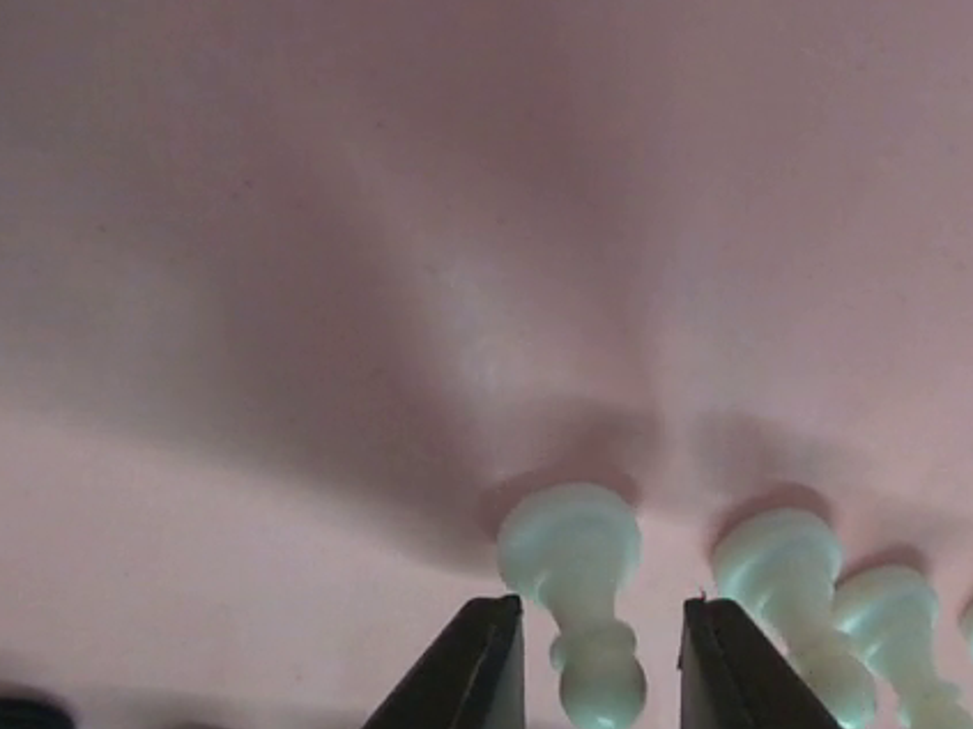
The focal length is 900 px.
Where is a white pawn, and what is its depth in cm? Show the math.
Location: (569, 543)
Endpoints: (567, 486), (575, 725)
Apparent span = sqrt((575 - 567)**2 + (725 - 486)**2) = 239 px
Real span ~ 2.4 cm
Distance from the camera = focal length * real span / apparent span = 900 * 2.4 / 239 = 9.0 cm
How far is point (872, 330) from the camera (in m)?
0.093
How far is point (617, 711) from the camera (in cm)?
8.4
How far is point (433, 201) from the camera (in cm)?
7.3
